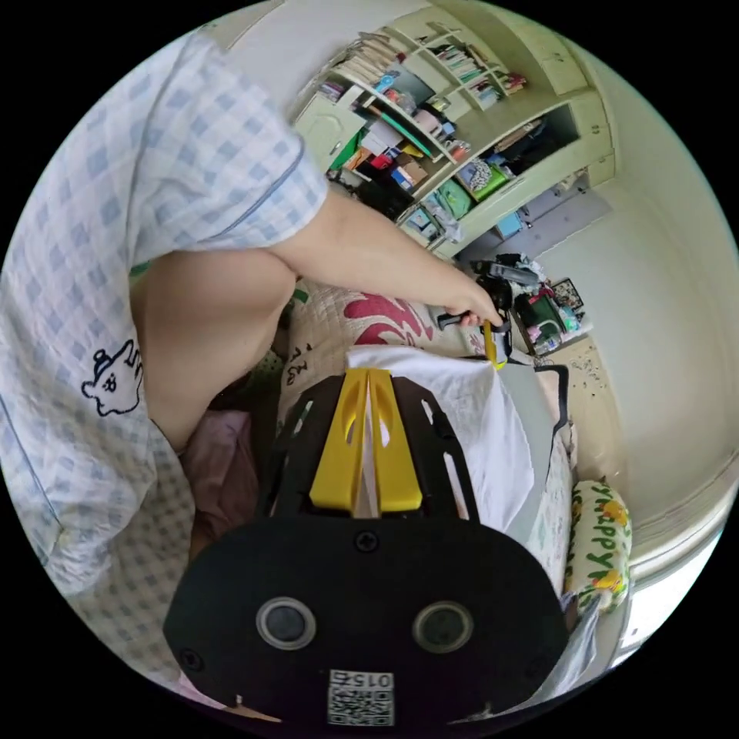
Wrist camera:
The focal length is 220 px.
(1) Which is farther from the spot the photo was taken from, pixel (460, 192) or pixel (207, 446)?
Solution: Pixel (460, 192)
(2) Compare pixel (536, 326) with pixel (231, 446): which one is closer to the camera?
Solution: Pixel (231, 446)
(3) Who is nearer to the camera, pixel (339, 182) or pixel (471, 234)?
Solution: Pixel (339, 182)
